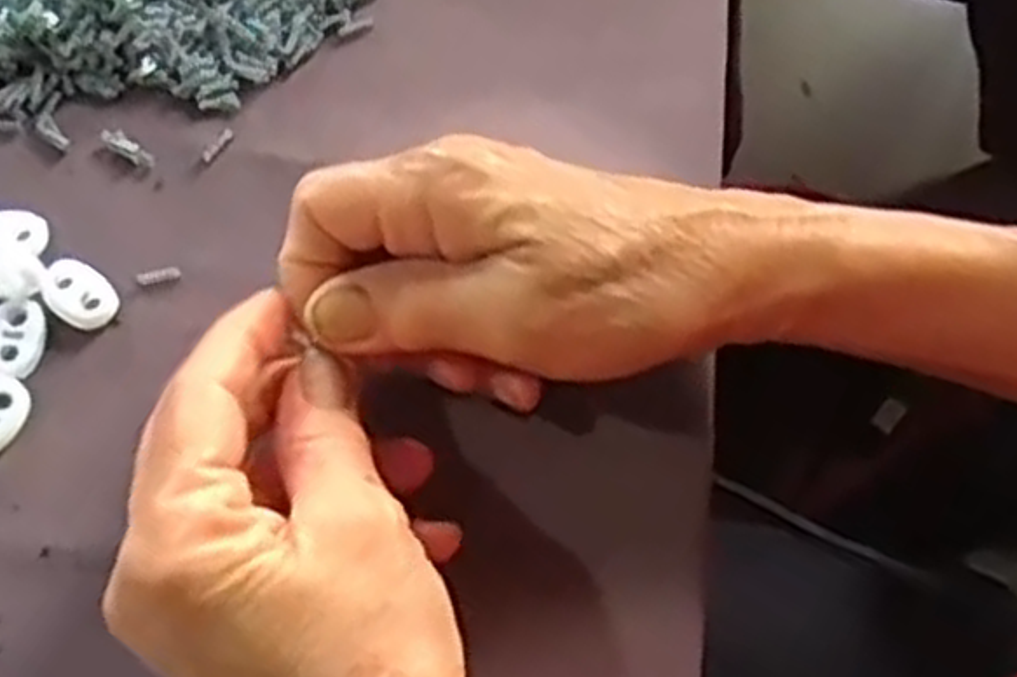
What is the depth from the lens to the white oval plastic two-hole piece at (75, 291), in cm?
34.0
